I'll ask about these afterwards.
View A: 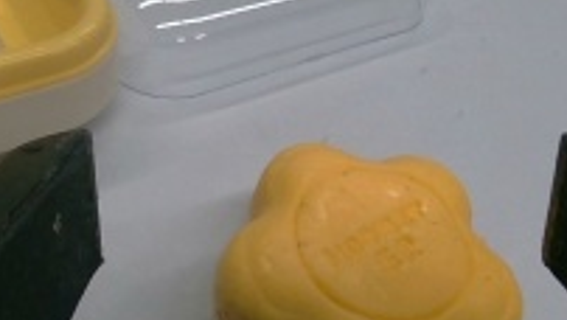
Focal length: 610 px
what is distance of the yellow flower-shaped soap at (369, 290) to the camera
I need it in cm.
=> 15.4
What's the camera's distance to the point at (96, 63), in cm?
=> 21.2
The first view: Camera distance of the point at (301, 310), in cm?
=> 15.4
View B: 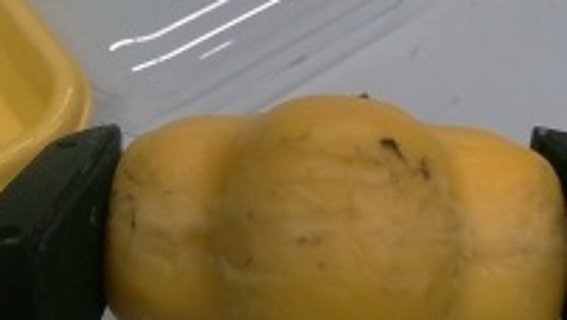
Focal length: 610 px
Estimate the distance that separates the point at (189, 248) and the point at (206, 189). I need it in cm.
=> 0.8
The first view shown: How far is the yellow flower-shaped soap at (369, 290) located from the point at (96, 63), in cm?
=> 12.4
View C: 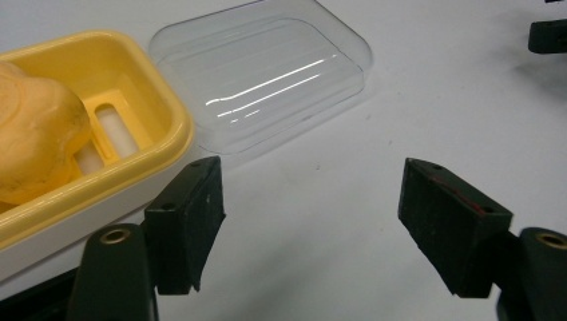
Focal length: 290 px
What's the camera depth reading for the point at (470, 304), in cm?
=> 19.2
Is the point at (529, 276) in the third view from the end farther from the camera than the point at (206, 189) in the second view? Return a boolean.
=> true
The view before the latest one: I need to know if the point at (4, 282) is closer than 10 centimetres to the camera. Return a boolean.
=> true
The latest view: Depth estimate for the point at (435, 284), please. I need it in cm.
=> 19.7
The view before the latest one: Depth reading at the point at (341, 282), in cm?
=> 7.2
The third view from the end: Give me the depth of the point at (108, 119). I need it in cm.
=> 24.3
